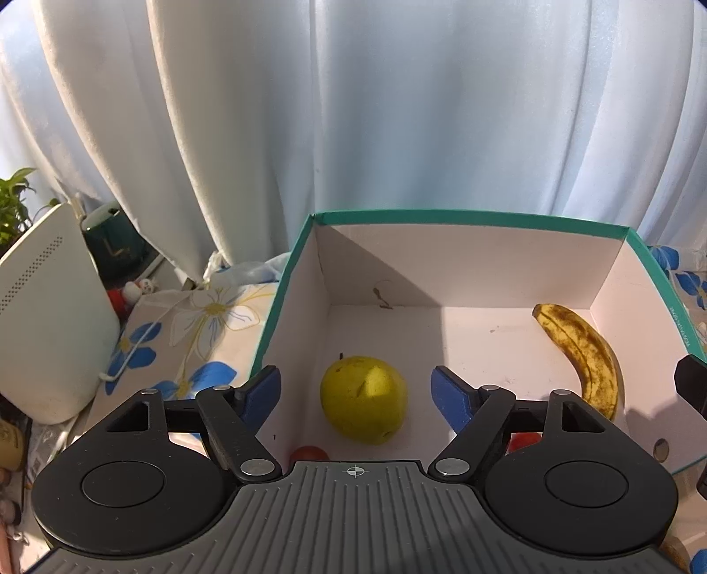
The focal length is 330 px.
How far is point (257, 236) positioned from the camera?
1.309 ft

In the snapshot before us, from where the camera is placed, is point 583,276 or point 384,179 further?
point 384,179

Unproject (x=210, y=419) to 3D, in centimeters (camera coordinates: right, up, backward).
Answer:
(-3.9, -3.4, -7.8)

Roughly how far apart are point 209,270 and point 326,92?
0.26 m

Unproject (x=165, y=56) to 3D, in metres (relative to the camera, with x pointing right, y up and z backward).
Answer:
(-0.166, 0.207, -0.199)

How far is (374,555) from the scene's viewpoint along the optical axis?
39mm

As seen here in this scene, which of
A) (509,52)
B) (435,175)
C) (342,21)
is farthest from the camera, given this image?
(435,175)

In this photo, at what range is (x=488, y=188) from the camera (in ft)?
1.24

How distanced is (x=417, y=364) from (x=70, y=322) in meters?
0.35

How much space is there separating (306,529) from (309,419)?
0.21 m

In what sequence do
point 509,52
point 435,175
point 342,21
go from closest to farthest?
1. point 342,21
2. point 509,52
3. point 435,175

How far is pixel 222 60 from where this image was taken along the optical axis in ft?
0.79

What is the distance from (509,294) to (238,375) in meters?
0.26

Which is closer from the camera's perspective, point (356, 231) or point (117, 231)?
point (356, 231)

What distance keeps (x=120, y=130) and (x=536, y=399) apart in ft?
1.63

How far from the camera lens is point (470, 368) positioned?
0.862ft

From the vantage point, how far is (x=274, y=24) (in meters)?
0.23

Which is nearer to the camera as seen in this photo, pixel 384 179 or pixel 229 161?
pixel 229 161

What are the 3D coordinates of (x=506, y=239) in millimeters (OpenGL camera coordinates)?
(123, 42, -244)

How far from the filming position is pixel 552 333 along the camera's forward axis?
0.26 m

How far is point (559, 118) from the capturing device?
0.29 meters

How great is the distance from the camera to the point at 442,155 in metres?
0.34

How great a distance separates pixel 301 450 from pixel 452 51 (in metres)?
0.37
